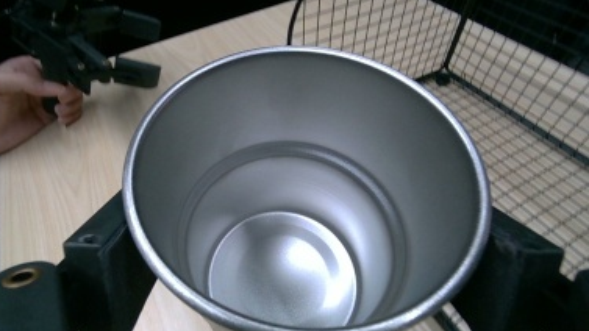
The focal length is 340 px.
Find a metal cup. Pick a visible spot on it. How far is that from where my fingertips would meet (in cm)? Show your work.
Where the fingertips would meet: at (283, 197), depth ≈ 11.2 cm
Metal cup: at (302, 219), depth ≈ 12.5 cm
Ahead = object depth − fingertip depth = 12.5 − 11.2 = 1.3 cm
Right of the fingertips ≈ 0.8 cm
Down from the fingertips ≈ 0.9 cm
Total distance = √(ahead² + right² + down²) = √(1.3² + 0.8² + 0.9²) = 1.8 cm
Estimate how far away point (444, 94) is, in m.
0.360
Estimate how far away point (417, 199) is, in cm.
8.4
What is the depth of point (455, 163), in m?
0.070
